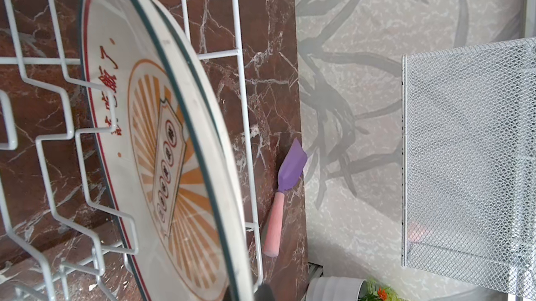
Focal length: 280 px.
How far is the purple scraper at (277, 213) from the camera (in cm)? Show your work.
Real span ≈ 20.2 cm
Edges: (265, 254), (299, 143)
Span in the image = √((299 - 265)² + (254 - 143)²) = 116 px
Distance from the camera = focal length · real span / span in the image = 280 · 20.2 / 116 = 48.8 cm
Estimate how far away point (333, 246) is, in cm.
69.2
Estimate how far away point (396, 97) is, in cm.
55.9
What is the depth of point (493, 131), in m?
0.464
